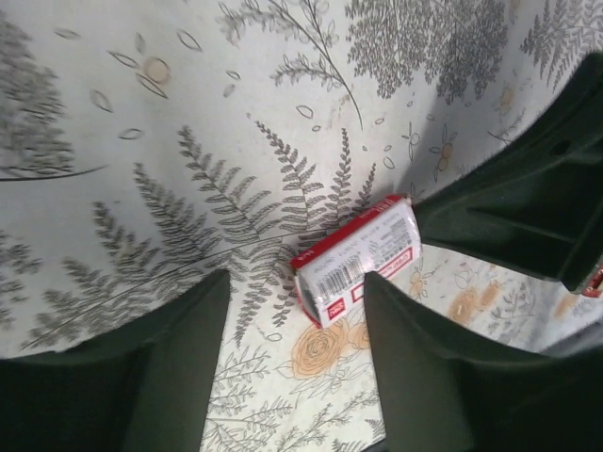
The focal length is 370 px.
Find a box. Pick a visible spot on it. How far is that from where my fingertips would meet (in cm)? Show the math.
Where the fingertips would meet: pixel (294, 276), depth ≈ 14.9 cm
Box: pixel (380, 240), depth ≈ 18.0 cm
Forward = object depth − fingertip depth = 18.0 − 14.9 = 3.1 cm
Right of the fingertips ≈ 4.1 cm
Down from the fingertips ≈ -1.4 cm
Total distance = √(forward² + right² + down²) = √(3.1² + 4.1² + (-1.4)²) = 5.3 cm
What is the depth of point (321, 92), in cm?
15.1
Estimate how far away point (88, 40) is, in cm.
10.2
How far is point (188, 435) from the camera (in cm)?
9.5
